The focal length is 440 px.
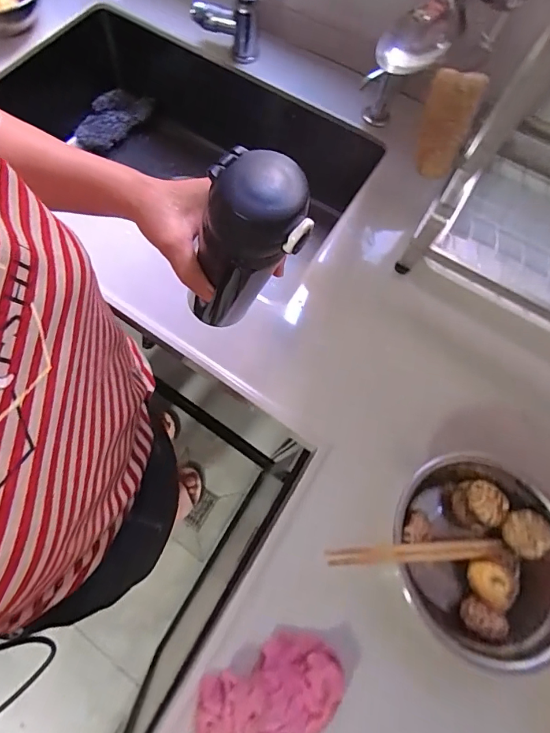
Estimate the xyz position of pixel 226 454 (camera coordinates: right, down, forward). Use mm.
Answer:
(-140, 227, 1277)

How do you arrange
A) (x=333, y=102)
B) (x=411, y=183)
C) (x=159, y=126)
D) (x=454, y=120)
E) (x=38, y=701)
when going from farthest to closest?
1. (x=38, y=701)
2. (x=159, y=126)
3. (x=333, y=102)
4. (x=411, y=183)
5. (x=454, y=120)

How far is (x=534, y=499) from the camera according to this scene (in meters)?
0.494

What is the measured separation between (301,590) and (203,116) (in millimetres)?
813

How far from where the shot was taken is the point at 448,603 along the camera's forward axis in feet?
1.703

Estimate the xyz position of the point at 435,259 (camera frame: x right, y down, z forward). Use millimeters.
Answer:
(198, -138, 551)

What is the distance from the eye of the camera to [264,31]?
2.268 feet

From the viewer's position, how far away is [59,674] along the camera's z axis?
113.2 cm

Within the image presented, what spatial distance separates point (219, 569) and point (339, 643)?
2.379 feet

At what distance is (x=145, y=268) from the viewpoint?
0.595 metres

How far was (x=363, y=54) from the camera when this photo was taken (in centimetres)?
67.6

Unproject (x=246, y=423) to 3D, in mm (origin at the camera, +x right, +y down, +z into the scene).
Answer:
(-82, 138, 1220)

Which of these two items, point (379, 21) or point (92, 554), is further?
point (379, 21)

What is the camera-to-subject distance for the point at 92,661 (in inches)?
45.36

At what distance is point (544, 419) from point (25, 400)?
54.2cm

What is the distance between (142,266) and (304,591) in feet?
1.422

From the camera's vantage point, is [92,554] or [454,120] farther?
[454,120]

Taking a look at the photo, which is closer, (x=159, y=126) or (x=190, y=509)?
(x=159, y=126)

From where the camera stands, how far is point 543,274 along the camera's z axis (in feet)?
1.988

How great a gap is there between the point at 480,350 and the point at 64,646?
1166mm

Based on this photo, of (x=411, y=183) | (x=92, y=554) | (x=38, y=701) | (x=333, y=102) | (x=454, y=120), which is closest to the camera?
(x=92, y=554)

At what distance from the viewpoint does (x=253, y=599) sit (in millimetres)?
517

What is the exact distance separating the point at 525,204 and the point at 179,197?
55.1cm
